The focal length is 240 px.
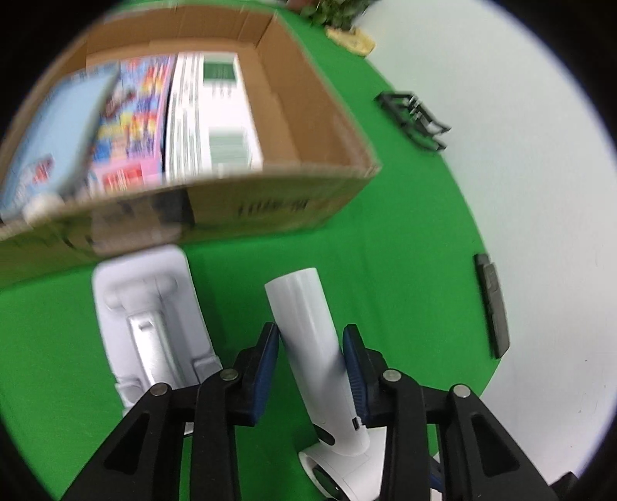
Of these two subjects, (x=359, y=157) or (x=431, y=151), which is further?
(x=431, y=151)

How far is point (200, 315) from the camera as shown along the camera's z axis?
0.122m

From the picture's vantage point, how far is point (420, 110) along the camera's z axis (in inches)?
15.37

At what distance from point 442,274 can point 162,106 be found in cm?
34.2

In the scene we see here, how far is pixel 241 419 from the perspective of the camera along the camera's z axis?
6.5cm

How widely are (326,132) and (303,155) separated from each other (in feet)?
0.120

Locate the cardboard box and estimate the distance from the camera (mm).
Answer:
(320, 120), 167 mm

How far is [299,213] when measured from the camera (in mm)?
153

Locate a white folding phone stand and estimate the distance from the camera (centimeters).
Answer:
(150, 320), 9.9 centimeters

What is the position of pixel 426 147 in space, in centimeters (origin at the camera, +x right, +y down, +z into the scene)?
(21.9, -22.9, 37.3)

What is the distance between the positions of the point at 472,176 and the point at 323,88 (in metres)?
0.421

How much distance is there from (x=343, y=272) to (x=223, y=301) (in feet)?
0.324

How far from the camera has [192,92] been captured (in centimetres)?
12.5

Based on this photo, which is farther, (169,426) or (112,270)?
(112,270)

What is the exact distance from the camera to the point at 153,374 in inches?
3.60

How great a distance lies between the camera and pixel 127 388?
0.087 metres

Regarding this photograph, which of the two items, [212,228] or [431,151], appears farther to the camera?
[431,151]

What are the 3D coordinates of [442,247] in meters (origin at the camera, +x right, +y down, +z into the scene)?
(0.183, -0.027, 0.297)

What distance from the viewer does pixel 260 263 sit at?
0.164 metres
